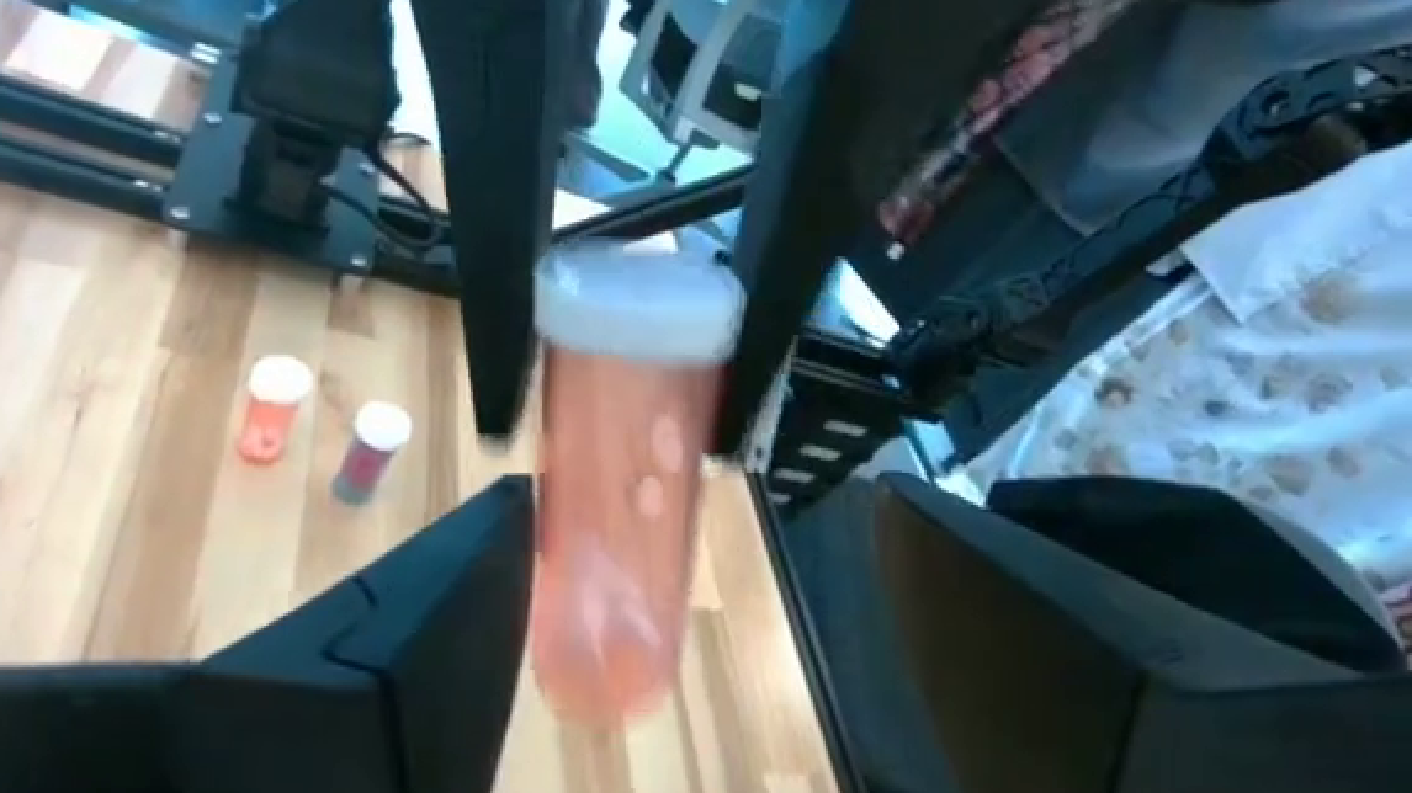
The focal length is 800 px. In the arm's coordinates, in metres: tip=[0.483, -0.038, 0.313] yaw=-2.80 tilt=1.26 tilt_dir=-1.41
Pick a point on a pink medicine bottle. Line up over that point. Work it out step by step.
Pink medicine bottle: pixel (619, 513)
Where the gripper would land: (705, 511)
Gap right in the image ≈ -0.013 m
Gap up in the image ≈ -0.006 m
Image right, in the arm's axes = (cos(yaw), sin(yaw)) = (cos(-2.80), sin(-2.80)) = (-0.942, -0.335)
Image up, in the arm's axes = (-sin(yaw), cos(yaw)) = (0.335, -0.942)
Move = gap right × image right + gap up × image up = -0.013 × (-0.942, -0.335) + (-0.006) × (0.335, -0.942) = (0.010, 0.010) m
New position = tip + move = (0.483, -0.038) + (0.010, 0.010) = (0.493, -0.028) m
Length of the move = √(0.010² + 0.010²) = 0.014 m
Lined up to begin with (within 0.02 m)? 0.014 < 0.02, so yes
